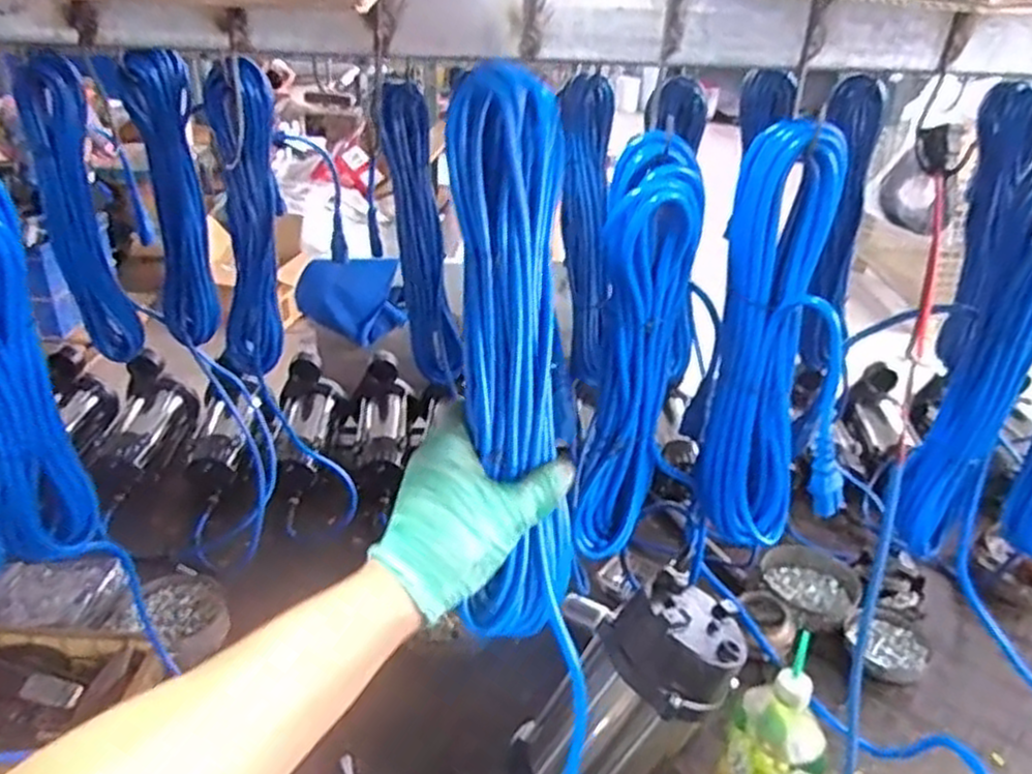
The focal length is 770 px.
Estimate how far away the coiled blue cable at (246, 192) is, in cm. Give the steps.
Edge pixels: (235, 57), (260, 374)
Real size ≈ 37.6 cm
Size in pixels = sqrt((260 - 235)^2 + (374 - 57)^2) = 318 px
Depth = focal length * real size / size in pixels = 770 * 37.6 / 318 = 91.0 cm
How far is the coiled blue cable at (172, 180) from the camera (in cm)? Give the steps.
Edge pixels: (148, 48), (198, 345)
Real size ≈ 35.4 cm
Size in pixels = sqrt((198 - 148)^2 + (345 - 48)^2) = 301 px
Depth = focal length * real size / size in pixels = 770 * 35.4 / 301 = 90.6 cm
